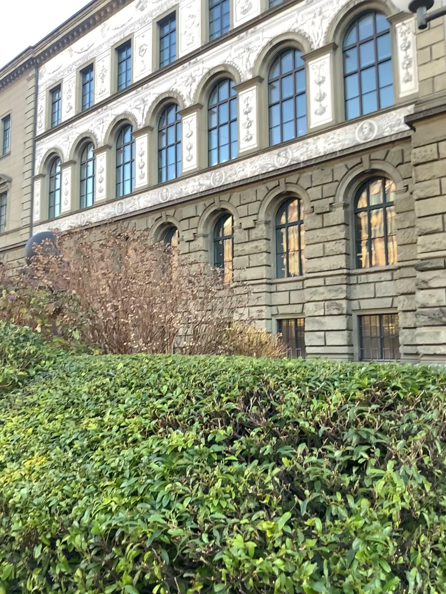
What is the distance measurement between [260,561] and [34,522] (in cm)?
154

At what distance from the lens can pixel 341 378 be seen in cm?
324

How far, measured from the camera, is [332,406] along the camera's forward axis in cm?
278

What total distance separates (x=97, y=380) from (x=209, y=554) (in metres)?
2.30

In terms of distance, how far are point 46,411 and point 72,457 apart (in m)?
0.84

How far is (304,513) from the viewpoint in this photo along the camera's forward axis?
2.08 m

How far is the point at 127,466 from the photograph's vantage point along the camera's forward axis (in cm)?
286

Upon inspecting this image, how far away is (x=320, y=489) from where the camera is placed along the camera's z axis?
218 centimetres

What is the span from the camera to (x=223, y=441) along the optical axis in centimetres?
283

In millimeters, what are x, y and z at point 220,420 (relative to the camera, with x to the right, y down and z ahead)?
(-8, 804, 3062)

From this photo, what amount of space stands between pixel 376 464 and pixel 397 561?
43 cm

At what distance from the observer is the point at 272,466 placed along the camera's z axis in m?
2.44

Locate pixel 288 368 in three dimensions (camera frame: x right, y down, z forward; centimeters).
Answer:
(50, 59, 370)

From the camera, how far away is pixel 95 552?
99.3 inches

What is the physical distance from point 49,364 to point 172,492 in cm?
283

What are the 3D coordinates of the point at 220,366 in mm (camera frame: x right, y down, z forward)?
(-11, 618, 4004)

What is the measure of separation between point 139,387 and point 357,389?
173cm

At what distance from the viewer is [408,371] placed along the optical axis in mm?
3109
